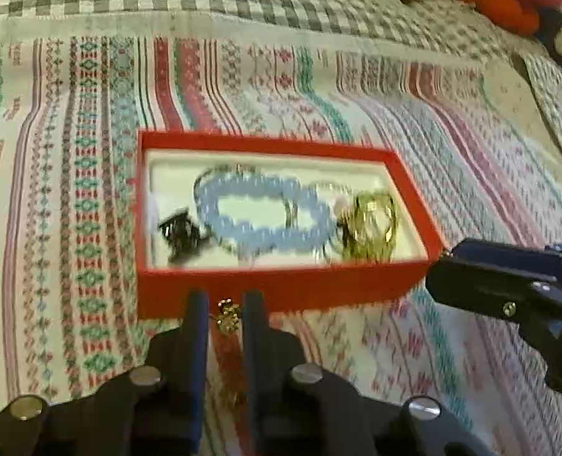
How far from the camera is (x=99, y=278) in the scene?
0.658ft

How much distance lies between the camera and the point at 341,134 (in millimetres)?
335

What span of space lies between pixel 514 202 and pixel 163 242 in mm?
373

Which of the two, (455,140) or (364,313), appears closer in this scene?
(364,313)

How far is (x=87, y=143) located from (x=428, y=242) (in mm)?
244

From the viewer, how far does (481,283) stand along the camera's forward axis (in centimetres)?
12.8

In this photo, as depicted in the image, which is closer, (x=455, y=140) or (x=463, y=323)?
(x=463, y=323)

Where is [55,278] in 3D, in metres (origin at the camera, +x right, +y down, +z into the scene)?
(-0.125, 0.030, 0.188)

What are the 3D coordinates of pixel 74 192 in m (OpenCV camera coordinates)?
(-0.134, -0.022, 0.225)

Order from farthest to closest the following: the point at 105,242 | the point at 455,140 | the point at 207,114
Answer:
1. the point at 455,140
2. the point at 207,114
3. the point at 105,242

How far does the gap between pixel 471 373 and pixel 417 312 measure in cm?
6.5

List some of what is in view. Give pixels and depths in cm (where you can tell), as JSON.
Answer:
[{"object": "red jewelry box", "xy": [277, 290], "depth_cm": 19.7}, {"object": "blue bead bracelet", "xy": [257, 219]}, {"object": "small gold earring", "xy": [226, 315]}]

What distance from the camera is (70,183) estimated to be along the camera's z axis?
22.7 centimetres

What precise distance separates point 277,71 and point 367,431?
35.9 cm

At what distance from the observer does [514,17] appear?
0.732 meters

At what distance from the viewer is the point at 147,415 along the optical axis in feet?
0.231

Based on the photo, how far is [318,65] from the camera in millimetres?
384

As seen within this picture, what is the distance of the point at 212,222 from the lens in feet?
0.666
